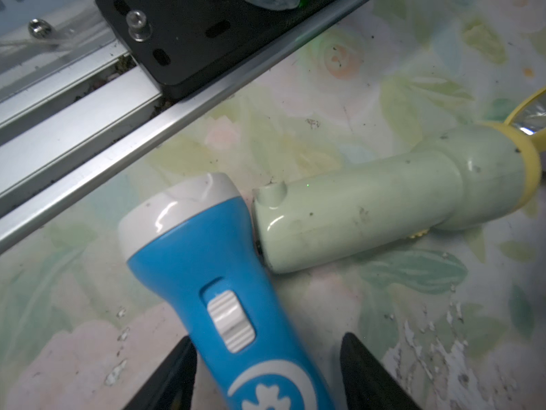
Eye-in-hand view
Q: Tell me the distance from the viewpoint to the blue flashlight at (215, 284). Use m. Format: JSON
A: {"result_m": 0.079}
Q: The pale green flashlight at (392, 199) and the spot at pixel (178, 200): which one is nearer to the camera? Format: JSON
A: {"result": "spot at pixel (178, 200)"}
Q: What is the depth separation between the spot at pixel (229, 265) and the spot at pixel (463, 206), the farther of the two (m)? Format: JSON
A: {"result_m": 0.024}
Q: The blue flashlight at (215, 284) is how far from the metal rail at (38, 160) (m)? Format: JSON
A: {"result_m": 0.114}
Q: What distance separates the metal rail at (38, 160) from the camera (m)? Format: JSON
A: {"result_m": 0.111}
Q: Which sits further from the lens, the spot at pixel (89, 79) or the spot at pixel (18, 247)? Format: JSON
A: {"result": "spot at pixel (89, 79)"}
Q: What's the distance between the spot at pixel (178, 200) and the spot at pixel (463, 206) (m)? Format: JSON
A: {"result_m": 0.118}
